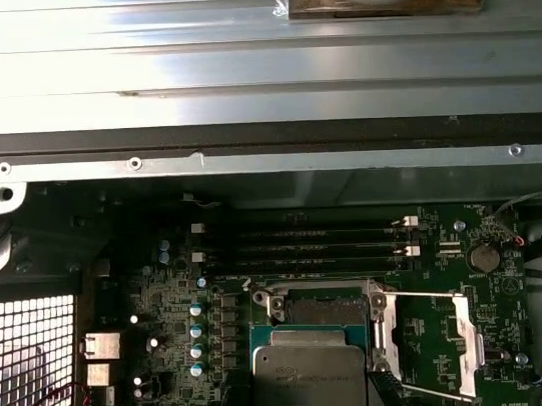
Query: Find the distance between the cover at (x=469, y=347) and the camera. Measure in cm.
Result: ~21.8 centimeters
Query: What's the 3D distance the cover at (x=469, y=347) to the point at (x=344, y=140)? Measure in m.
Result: ~0.155 meters
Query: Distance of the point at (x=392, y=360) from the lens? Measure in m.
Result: ~0.259 meters
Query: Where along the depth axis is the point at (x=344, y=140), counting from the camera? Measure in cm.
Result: ~14.4 centimeters
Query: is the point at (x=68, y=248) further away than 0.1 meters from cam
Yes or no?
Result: yes
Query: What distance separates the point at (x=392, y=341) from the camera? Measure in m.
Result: ~0.262 meters
